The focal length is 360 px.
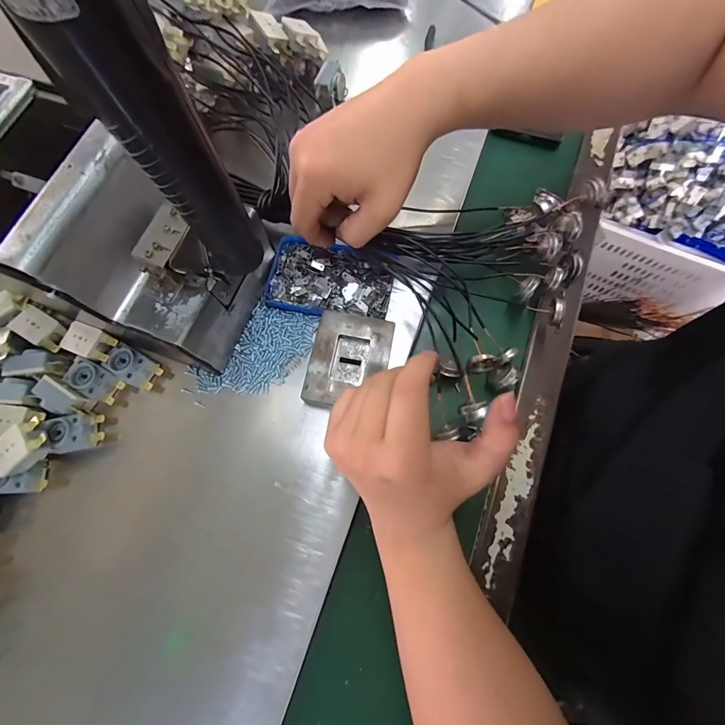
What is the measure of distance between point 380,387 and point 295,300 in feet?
0.513

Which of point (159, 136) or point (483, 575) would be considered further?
point (483, 575)

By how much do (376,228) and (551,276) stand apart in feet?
0.540

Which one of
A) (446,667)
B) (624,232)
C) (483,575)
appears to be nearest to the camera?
(446,667)

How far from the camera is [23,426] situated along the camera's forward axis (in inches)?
10.75

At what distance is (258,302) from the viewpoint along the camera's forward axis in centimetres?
33.3

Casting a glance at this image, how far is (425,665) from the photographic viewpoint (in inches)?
9.35

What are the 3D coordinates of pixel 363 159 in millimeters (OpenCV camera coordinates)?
(0, -133, 236)

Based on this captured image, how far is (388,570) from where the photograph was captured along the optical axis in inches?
9.85

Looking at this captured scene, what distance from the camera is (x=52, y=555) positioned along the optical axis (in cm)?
33.0

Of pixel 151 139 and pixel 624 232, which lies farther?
pixel 624 232

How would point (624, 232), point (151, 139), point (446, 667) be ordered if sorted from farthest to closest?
point (624, 232)
point (446, 667)
point (151, 139)

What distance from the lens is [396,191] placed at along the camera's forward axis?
25.2 centimetres

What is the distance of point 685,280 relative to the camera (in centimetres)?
94.3

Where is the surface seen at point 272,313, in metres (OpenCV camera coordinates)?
(-0.083, -0.045, 0.331)

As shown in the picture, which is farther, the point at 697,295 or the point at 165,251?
the point at 697,295

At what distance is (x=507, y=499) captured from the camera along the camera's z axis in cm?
30.3

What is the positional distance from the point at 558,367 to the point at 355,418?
8.45 inches

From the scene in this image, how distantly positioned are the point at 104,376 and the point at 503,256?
0.365 metres

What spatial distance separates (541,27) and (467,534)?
36.9cm

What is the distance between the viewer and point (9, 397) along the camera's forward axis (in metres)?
0.300

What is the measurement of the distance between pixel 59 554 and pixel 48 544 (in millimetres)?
14

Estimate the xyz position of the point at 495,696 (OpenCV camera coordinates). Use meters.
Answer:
(0.082, 0.207, 0.221)
